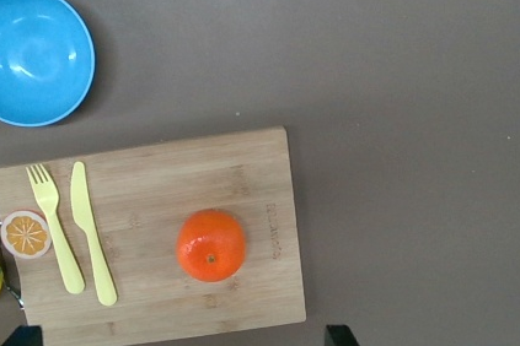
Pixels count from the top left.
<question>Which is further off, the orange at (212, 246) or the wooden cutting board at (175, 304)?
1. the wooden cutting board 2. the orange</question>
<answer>1. the wooden cutting board</answer>
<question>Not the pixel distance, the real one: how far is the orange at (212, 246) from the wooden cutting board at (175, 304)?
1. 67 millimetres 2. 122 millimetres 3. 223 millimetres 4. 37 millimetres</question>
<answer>2. 122 millimetres</answer>
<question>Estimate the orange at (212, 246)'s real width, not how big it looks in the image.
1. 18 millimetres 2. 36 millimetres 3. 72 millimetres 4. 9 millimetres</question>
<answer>3. 72 millimetres</answer>
